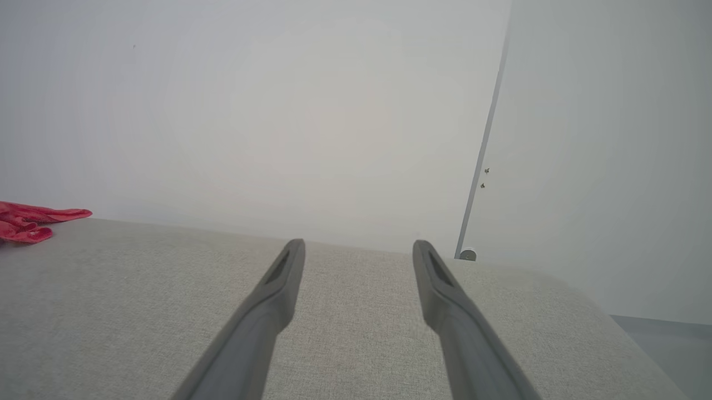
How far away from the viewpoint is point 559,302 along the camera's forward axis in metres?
0.39

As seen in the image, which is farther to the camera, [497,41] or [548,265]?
[548,265]

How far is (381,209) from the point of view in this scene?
26.05 inches

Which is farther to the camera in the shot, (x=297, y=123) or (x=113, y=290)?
(x=297, y=123)

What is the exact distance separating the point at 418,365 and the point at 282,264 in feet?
0.73

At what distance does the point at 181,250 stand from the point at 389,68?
1.655ft

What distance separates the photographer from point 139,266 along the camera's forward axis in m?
0.37

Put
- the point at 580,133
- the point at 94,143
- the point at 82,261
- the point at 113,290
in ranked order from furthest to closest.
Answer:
the point at 94,143 > the point at 580,133 > the point at 82,261 > the point at 113,290

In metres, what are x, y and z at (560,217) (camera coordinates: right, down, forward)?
(0.516, -0.009, 0.682)

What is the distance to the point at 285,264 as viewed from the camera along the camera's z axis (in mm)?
92

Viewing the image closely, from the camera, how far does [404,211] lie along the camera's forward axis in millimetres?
657

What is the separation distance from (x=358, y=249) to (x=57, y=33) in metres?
0.85

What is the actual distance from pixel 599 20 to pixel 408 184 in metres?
0.50

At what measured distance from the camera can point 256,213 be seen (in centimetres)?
70.0

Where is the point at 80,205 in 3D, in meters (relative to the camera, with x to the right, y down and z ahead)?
(-0.788, -0.043, 0.752)

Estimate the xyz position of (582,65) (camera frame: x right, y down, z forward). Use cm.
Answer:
(47.5, -32.7, 55.4)

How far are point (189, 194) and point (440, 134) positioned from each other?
0.63 metres

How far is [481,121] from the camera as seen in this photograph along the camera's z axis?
0.56 meters

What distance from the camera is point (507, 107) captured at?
603 millimetres

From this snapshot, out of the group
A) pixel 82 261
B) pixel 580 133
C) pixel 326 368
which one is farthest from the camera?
pixel 580 133

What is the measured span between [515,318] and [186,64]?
77.0 cm

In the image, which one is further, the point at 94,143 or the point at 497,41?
the point at 94,143

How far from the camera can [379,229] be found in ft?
2.23
